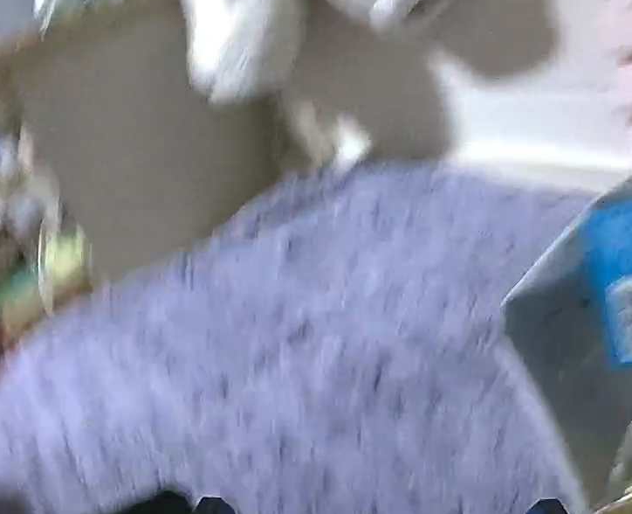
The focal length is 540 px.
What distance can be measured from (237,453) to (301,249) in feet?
0.813

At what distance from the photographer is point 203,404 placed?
37.6 cm

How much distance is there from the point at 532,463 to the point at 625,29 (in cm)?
29.2

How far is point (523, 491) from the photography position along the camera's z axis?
216mm

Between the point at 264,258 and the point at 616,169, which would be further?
the point at 264,258

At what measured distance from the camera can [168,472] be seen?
12.82 inches

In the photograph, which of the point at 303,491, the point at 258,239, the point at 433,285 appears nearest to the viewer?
the point at 303,491

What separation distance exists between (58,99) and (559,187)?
59.7 centimetres

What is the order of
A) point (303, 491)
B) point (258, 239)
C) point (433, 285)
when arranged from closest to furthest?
point (303, 491) < point (433, 285) < point (258, 239)

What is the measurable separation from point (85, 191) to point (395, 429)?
558 millimetres

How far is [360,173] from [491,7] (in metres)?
0.265

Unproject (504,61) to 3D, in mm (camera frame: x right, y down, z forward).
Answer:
(167, -189, 457)

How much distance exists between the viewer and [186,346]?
0.458m

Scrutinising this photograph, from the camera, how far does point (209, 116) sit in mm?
741

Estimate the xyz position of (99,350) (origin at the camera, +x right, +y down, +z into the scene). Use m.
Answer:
(-0.227, 0.088, 0.522)

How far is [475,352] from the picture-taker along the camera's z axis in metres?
0.311

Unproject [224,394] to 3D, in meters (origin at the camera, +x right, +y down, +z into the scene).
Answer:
(-0.067, 0.097, 0.377)

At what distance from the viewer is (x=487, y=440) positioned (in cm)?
25.2

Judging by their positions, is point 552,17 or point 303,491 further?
point 552,17

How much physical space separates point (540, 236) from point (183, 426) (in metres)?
0.303

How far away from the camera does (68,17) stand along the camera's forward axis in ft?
1.941

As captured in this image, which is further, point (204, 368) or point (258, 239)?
point (258, 239)

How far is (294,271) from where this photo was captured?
49.6cm
